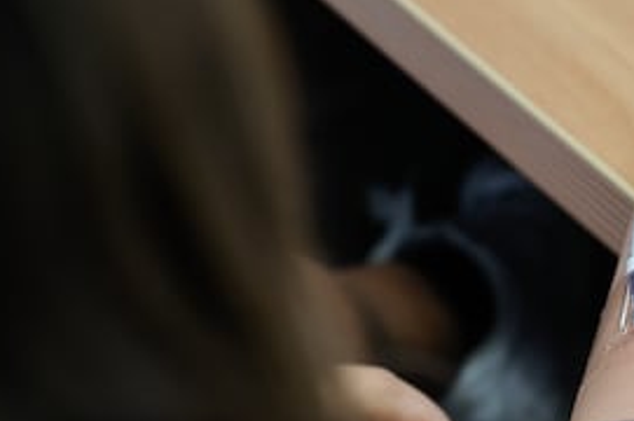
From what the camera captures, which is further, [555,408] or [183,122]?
[555,408]

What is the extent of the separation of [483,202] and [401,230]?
0.31 ft

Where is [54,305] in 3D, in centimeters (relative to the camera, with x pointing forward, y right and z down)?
(29, -5, 2)

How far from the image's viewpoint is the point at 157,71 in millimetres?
295

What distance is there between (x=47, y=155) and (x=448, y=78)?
1.61 feet

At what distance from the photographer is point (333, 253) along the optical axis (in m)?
1.23

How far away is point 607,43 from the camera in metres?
0.74

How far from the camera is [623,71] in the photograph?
722 mm

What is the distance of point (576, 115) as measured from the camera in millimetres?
701

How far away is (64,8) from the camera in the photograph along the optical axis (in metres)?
0.28

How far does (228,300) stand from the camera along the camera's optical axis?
32 centimetres

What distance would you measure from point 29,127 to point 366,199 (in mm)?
1008

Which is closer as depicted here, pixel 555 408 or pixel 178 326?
pixel 178 326

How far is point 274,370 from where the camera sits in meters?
0.33

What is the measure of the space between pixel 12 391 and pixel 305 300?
0.29 ft

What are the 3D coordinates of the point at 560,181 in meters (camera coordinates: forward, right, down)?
(0.71, 0.11, -0.01)

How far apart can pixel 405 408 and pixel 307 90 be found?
2.37ft

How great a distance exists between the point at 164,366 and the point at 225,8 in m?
0.07

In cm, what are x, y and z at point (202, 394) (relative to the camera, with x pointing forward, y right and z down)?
(32, -2, 4)

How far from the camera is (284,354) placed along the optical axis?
0.34 metres
